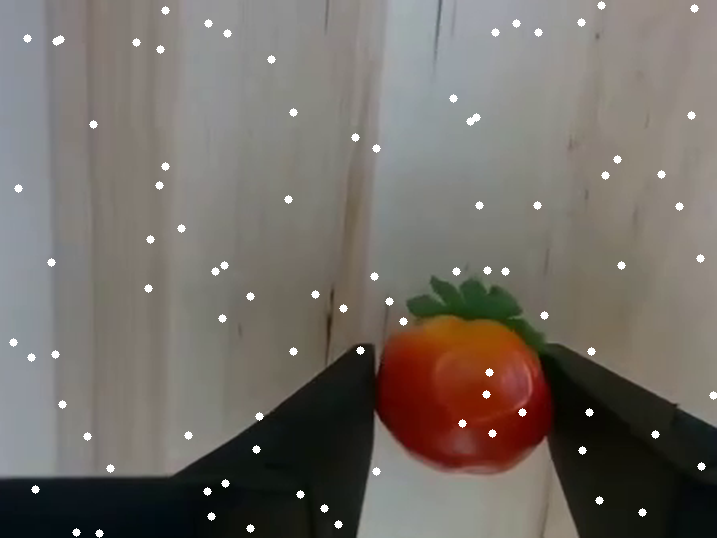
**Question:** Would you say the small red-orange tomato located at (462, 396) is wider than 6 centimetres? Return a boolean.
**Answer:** false

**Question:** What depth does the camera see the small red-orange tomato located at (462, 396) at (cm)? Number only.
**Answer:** 8.6

